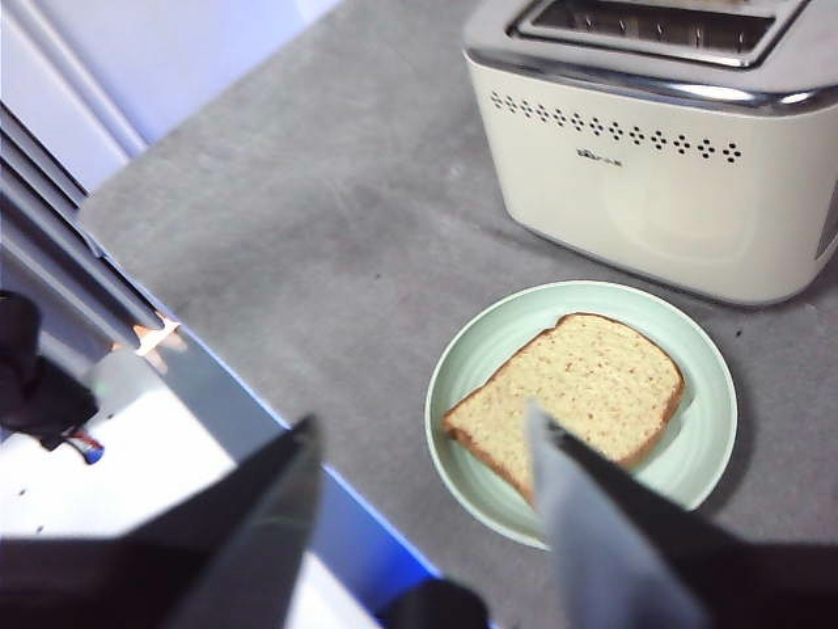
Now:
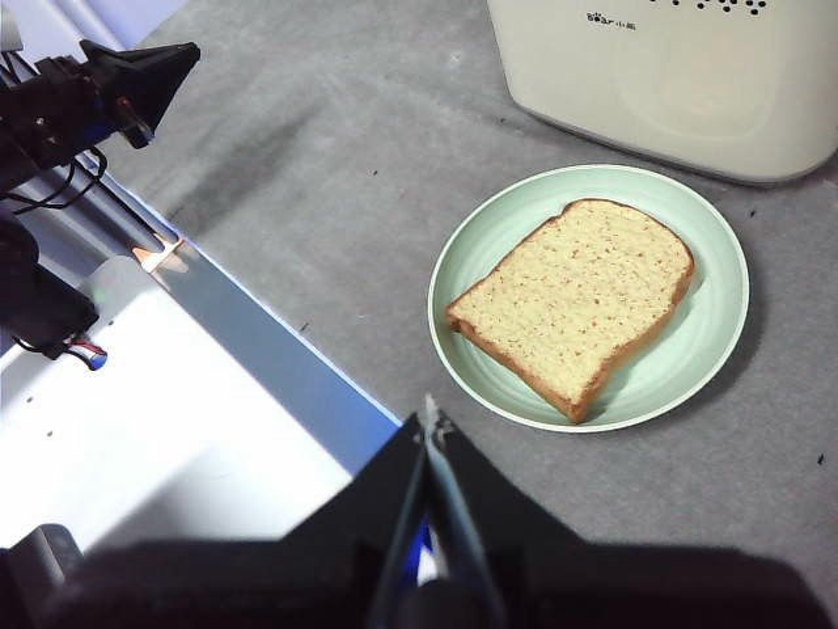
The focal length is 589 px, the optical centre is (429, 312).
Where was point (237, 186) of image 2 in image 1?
[244, 283]
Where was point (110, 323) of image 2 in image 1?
[109, 416]
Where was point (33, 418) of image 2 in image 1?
[24, 512]
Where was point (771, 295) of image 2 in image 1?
[759, 415]
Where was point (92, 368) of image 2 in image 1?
[88, 462]
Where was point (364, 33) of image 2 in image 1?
[371, 144]
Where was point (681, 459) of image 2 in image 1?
hidden
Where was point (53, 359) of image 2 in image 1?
[49, 451]
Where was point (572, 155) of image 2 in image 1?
[566, 268]
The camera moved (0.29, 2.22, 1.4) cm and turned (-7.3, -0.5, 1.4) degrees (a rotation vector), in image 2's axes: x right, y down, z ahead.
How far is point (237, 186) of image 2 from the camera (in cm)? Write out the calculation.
Same point in image 1: (244, 283)
Lens distortion: small
With the camera's turn undone = (244, 283) rotated by (7.3, 0.5, -1.4) degrees = (245, 212)
Disparity in y = 212 - 186 = 26 px
Pixels from centre = 212 - 312 = -100 px
Depth = (focal length * move down - pixels from centre * move ahead) / disparity = (589 * 2.22 - (-100) * 1.4) / 26 = (1307.58 - (-140)) / 26 = 1447.58 / 26 = 55.7 cm
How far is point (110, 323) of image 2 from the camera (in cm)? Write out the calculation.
Same point in image 1: (109, 416)
Lens distortion: small
With the camera's turn undone = (109, 416) rotated by (7.3, 0.5, -1.4) degrees = (122, 347)
Disparity in y = 347 - 323 = 24 px
Pixels from centre = 347 - 312 = 35 px
Depth = (focal length * move down - pixels from centre * move ahead) / disparity = (589 * 2.22 - 35 * 1.4) / 24 = (1307.58 - 49) / 24 = 1258.58 / 24 = 52.4 cm
